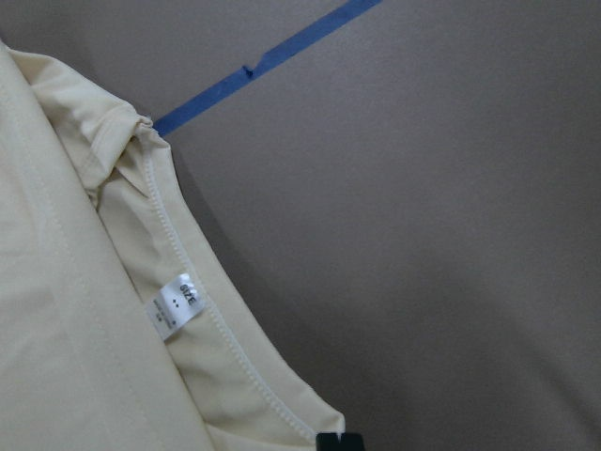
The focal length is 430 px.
**Question:** How far is point (57, 101) from where the picture was taken, in cm? No need to be exact.
**Answer:** 23

**Question:** Point (148, 387) is it farther from camera than point (384, 64)?
**Answer:** No

**Question:** the camera and point (272, 403) more than 20 cm apart?
**Answer:** No

